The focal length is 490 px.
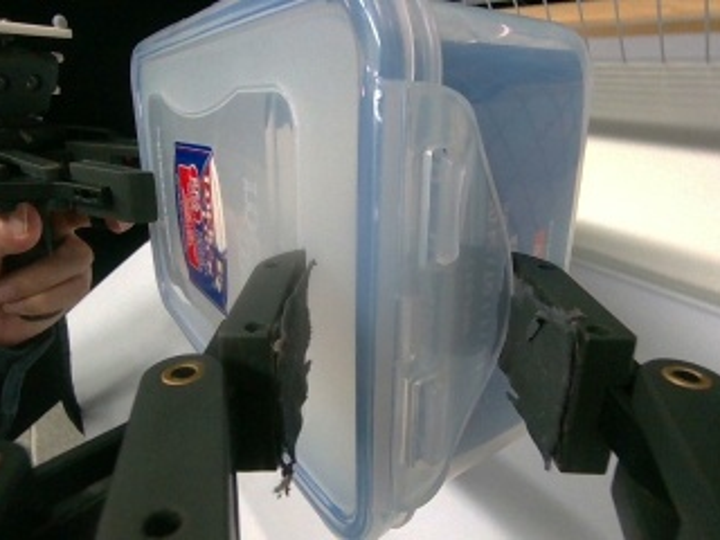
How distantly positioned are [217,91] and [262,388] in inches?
4.82

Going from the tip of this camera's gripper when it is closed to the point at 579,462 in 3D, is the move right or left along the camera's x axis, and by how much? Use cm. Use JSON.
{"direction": "right", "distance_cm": 2.7}

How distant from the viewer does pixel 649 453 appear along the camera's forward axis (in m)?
0.064

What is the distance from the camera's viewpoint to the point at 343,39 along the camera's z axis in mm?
80

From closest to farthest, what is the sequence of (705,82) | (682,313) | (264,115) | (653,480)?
(653,480) → (264,115) → (682,313) → (705,82)

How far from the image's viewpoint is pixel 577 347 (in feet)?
0.243

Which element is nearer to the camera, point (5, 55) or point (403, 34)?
point (403, 34)

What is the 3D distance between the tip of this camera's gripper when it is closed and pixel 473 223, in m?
0.031

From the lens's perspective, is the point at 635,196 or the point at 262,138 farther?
the point at 635,196

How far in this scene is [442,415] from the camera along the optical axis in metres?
0.098

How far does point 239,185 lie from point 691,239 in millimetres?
208

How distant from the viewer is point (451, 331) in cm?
9.2

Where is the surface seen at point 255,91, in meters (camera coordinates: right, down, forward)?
(-0.027, -0.045, 0.123)

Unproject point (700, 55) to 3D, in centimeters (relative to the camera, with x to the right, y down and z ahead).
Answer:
(21.7, -13.7, 31.1)

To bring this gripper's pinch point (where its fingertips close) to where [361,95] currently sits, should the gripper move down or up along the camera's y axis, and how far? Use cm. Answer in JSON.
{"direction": "up", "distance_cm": 3.4}

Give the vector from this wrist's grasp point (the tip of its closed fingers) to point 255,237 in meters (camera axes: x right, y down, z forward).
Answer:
(-0.040, -0.016, 0.037)

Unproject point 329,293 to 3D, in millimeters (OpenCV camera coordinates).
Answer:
(-6, 5, 95)

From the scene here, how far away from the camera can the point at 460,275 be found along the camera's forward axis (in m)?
0.090

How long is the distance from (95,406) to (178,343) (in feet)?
0.282

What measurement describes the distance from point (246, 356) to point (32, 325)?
291 mm

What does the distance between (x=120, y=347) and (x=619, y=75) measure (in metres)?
0.458

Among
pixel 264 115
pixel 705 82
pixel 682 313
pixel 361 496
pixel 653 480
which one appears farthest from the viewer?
pixel 705 82

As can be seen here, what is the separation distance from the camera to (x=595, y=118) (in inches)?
12.47

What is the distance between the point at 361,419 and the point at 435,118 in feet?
0.181

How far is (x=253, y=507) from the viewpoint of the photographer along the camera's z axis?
10.27 inches

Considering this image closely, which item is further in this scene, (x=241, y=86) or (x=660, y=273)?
(x=660, y=273)

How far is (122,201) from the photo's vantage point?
0.700ft
